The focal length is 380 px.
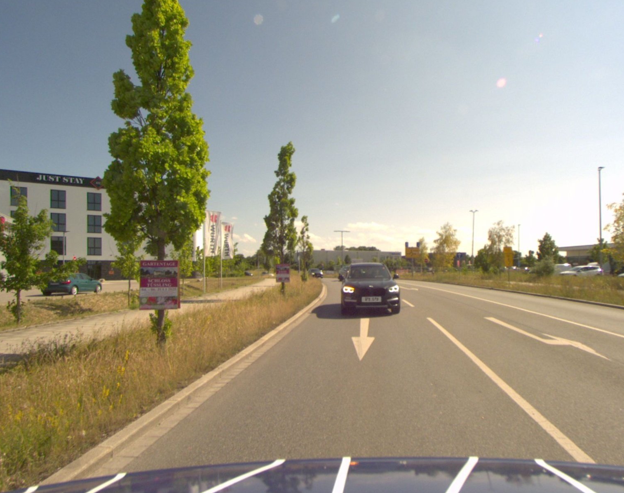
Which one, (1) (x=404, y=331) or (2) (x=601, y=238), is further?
(2) (x=601, y=238)

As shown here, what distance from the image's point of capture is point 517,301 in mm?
15550

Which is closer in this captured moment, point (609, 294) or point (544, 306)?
point (544, 306)

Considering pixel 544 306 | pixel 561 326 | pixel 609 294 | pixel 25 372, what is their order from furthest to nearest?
pixel 609 294 > pixel 544 306 > pixel 561 326 > pixel 25 372

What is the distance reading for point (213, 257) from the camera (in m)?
36.2

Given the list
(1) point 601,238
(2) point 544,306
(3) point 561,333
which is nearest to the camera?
(3) point 561,333

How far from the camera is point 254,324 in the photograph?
9187mm

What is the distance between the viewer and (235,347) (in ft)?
22.2

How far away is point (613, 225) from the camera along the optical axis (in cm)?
2181

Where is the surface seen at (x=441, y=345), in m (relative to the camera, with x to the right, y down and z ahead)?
(2.66, 2.01, 7.31)

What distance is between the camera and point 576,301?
14.8 m

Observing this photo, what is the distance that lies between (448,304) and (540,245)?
31561 mm

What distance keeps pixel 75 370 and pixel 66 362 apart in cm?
69

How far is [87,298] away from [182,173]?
2084cm

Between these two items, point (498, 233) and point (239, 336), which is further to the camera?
point (498, 233)

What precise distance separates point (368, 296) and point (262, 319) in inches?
146

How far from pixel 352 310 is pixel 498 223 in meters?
33.7

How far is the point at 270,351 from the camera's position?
757 cm

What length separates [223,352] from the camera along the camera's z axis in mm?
6722

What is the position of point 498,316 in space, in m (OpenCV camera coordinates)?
(5.79, 2.17, 10.94)

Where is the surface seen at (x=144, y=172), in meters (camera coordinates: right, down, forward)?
(-2.58, -1.14, 6.23)

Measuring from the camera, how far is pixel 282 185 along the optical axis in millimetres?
18110

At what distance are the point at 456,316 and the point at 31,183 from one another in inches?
2377
